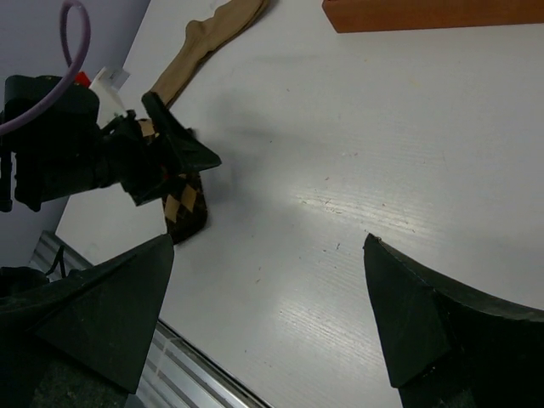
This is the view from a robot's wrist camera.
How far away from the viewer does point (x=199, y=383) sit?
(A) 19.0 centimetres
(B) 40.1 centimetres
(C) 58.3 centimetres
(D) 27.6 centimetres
B
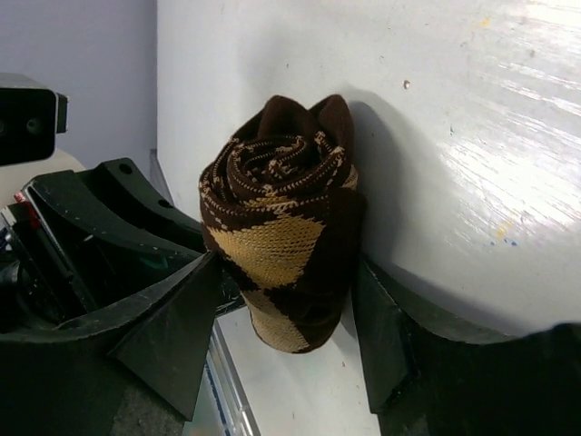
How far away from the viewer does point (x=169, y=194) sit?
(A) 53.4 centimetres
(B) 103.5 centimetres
A
